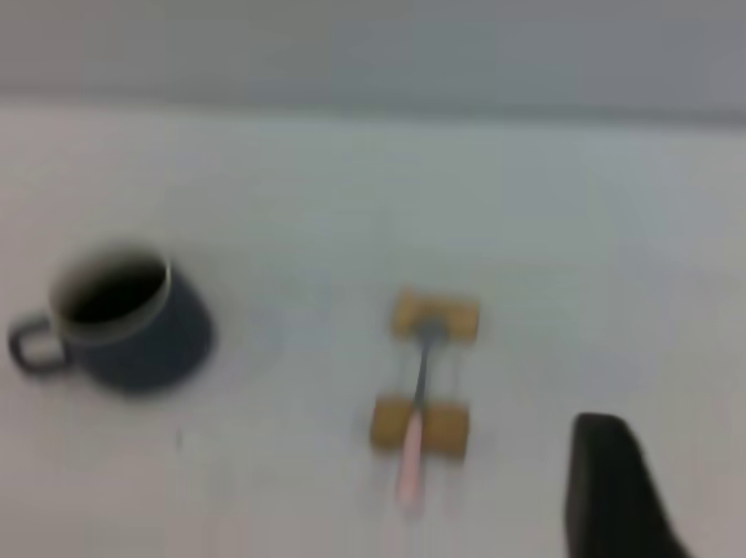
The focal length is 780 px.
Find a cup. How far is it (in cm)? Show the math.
Position in the image: (127, 319)
Edge pixels: (49, 305), (212, 332)
Size in pixels = sqrt((212 - 49)**2 + (332 - 305)**2) = 165 px
Physical size ~ 10.7 cm
Distance from the camera = focal length * physical size / size in pixels = 780 * 10.7 / 165 = 50.6 cm
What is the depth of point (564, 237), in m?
0.61
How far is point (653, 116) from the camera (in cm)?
70.4
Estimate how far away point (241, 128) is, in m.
0.70
